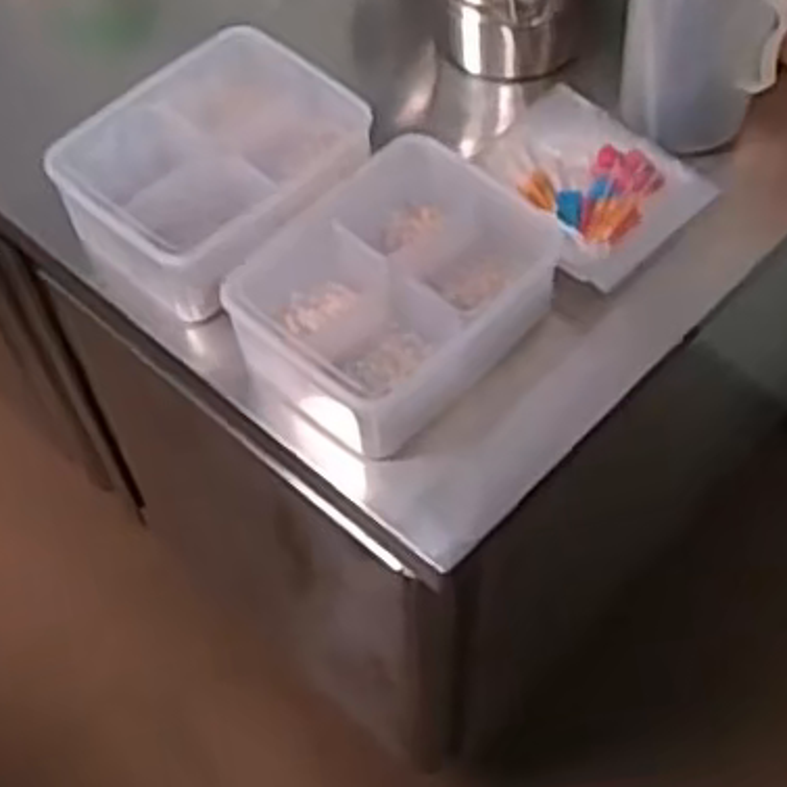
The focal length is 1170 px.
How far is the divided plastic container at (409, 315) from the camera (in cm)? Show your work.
Edge pixels: (279, 398), (510, 193)
True size ≈ 24.7 cm
Apparent size = √((510 − 279)² + (398 − 193)²) = 309 px
Distance = focal length × true size / apparent size = 1170 × 24.7 / 309 = 93.5 cm
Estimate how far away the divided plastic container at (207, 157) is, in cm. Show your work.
Edge pixels: (303, 59), (104, 262)
True size ≈ 23.7 cm
Apparent size = √((303 − 104)² + (262 − 59)²) = 284 px
Distance = focal length × true size / apparent size = 1170 × 23.7 / 284 = 97.6 cm
